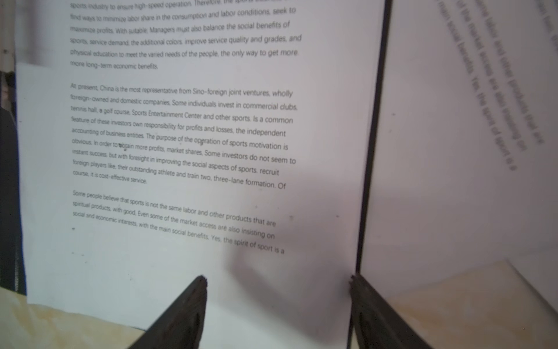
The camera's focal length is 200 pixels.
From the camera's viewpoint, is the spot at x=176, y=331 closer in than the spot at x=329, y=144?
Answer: Yes
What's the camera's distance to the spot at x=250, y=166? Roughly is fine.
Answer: Around 11 centimeters
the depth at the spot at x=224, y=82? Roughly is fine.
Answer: Around 11 centimeters
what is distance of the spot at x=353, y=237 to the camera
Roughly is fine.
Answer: Around 10 centimeters
